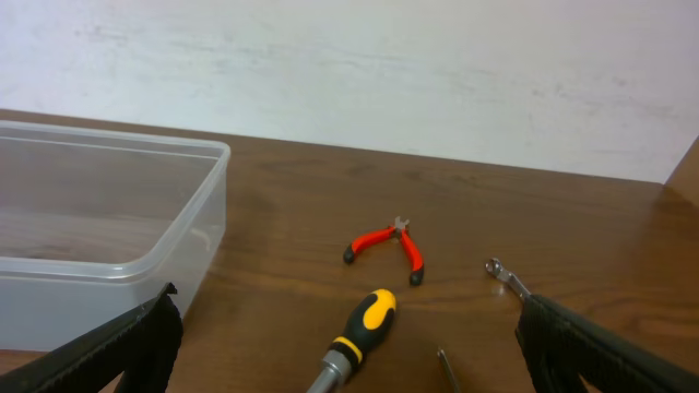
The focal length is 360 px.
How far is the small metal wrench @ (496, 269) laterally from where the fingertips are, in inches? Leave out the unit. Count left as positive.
-6.2
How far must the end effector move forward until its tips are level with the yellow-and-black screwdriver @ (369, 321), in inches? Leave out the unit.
5.3
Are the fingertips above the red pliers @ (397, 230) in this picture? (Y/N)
N
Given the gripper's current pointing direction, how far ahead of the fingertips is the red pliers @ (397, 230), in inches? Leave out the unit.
11.3
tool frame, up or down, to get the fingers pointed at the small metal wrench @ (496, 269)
down
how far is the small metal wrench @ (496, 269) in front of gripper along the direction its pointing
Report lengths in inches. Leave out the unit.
9.3
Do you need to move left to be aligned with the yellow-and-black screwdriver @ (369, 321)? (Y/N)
N
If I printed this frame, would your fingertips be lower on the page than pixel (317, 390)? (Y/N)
N
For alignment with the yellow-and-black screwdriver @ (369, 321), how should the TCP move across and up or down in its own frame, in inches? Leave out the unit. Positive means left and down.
(-0.7, 5.1)
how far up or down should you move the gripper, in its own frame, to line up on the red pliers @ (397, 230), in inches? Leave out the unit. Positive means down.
5.5
